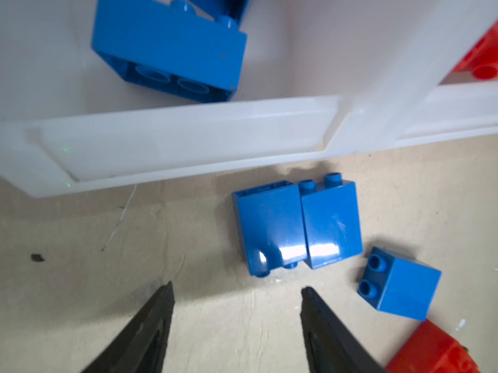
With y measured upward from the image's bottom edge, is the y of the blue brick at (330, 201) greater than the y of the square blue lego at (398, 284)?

Yes.

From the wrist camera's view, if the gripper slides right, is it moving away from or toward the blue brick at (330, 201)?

Toward.

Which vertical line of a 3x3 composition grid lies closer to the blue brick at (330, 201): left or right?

Right.

